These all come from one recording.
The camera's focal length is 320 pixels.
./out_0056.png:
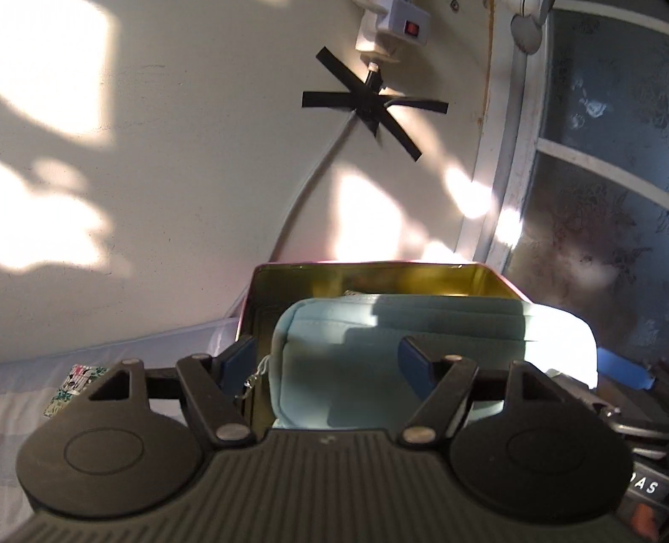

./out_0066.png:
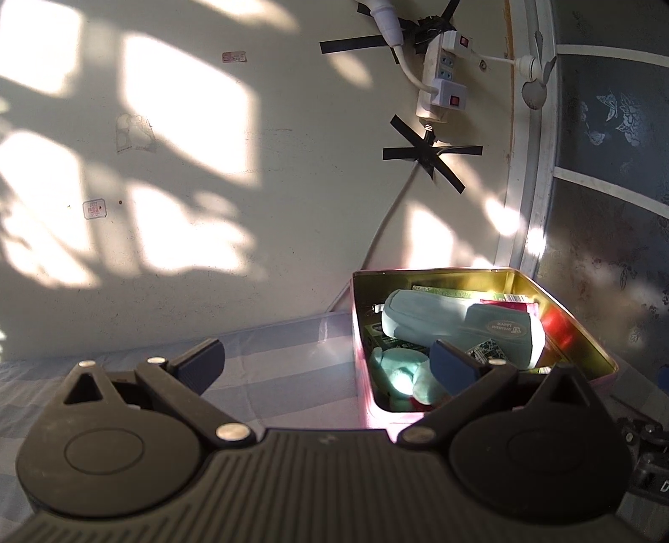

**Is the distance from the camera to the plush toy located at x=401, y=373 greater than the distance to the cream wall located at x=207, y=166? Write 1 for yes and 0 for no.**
0

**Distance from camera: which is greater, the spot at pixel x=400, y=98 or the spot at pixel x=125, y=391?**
spot at pixel x=400, y=98

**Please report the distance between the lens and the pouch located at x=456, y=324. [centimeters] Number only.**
36.3

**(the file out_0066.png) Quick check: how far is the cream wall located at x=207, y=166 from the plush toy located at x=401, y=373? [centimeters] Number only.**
32.4

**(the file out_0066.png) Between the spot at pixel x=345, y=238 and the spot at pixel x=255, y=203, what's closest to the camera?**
spot at pixel x=255, y=203

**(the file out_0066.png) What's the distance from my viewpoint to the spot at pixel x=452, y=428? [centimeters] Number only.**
6.2

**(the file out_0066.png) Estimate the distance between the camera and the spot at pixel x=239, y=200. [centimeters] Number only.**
39.0

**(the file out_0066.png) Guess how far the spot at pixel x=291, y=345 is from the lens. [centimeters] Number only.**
42.5

